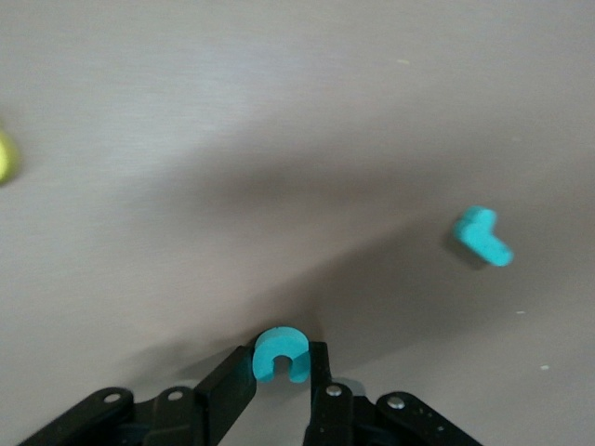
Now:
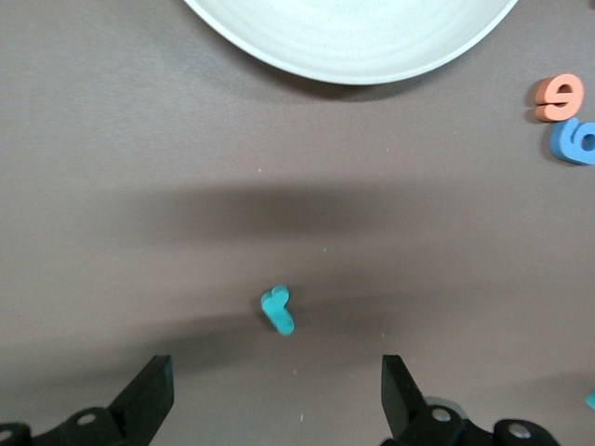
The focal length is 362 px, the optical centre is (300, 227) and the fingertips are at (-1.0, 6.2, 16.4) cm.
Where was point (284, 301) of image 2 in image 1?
[489, 224]
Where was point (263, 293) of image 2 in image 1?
[455, 222]
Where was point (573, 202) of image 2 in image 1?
out of view
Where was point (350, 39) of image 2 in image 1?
out of view
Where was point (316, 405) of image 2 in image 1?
[559, 347]
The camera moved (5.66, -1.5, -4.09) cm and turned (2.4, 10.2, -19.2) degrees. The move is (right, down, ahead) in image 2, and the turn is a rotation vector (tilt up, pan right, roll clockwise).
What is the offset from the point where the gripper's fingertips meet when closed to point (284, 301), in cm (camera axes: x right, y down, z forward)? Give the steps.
Same point in image 1: (489, 224)
Lens distortion: small
With the camera's turn undone = (489, 224) rotated by (-2.4, -10.2, 19.2) degrees = (404, 287)
Disparity in x = 404 - 284 = 120 px
Pixels from centre = 404 - 300 = 104 px
Depth = (focal length * move right - pixels from centre * move ahead) / disparity = (362 * 5.66 - 104 * (-4.09)) / 120 = (2048.92 - (-425.36)) / 120 = 2474.28 / 120 = 20.6 cm
Right of the camera = (x - centre x) * depth / focal length = (284 - 300) * 20.6 / 362 = -0.9 cm
Down from the camera = (y - centre y) * depth / focal length = (301 - 227) * 20.6 / 362 = 4.2 cm
Offset = (right, down, depth) - fingertips = (-0.9, 4.2, 20.6) - (-1.0, 6.2, 16.4) = (0.1, -2.0, 4.2) cm
Between the fingers? no
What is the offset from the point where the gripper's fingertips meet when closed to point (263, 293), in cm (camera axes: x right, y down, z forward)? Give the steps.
Same point in image 1: (455, 222)
Lens distortion: small
With the camera's turn undone = (455, 222) rotated by (-2.4, -10.2, 19.2) degrees = (376, 275)
Disparity in x = 376 - 263 = 113 px
Pixels from centre = 376 - 300 = 76 px
Depth = (focal length * move right - pixels from centre * move ahead) / disparity = (362 * 5.66 - 76 * (-4.09)) / 113 = (2048.92 - (-310.84)) / 113 = 2359.76 / 113 = 20.9 cm
Right of the camera = (x - centre x) * depth / focal length = (263 - 300) * 20.9 / 362 = -2.1 cm
Down from the camera = (y - centre y) * depth / focal length = (293 - 227) * 20.9 / 362 = 3.8 cm
Offset = (right, down, depth) - fingertips = (-2.1, 3.8, 20.9) - (-1.0, 6.2, 16.4) = (-1.1, -2.4, 4.5) cm
Between the fingers? no
